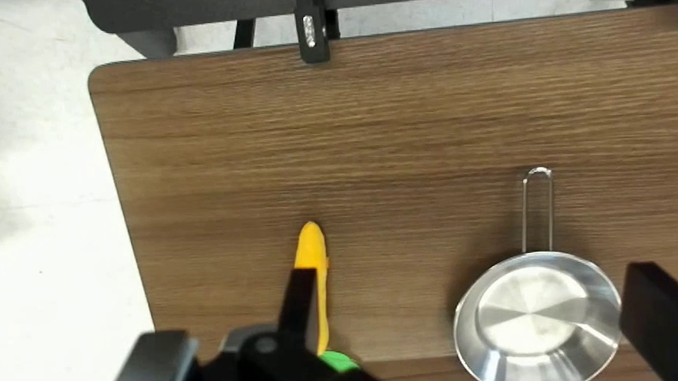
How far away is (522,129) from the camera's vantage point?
1.364 feet

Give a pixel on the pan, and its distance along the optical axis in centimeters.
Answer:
(537, 324), 46.1 centimeters

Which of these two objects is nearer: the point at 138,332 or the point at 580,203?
the point at 580,203

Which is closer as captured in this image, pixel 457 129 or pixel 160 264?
pixel 457 129

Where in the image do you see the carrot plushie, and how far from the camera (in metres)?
[311, 246], 0.431 metres

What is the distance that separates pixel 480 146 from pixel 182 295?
28.2cm

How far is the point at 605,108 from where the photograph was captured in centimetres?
40.4

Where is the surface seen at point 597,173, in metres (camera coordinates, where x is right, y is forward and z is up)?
(0.199, 0.421, 0.013)

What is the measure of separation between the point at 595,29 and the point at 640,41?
0.108ft

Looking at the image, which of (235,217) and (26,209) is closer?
(235,217)

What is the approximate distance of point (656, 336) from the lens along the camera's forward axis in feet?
0.450

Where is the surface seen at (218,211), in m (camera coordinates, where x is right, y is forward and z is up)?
(-0.097, 0.465, -0.018)

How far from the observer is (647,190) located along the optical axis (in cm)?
42.1

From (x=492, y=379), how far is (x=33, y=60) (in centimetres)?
111.3

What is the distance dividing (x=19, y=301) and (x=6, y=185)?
0.302 metres

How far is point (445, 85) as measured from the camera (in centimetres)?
41.2

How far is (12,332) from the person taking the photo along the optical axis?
143.4 centimetres

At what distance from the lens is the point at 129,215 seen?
47.5 centimetres

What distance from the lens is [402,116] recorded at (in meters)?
0.423
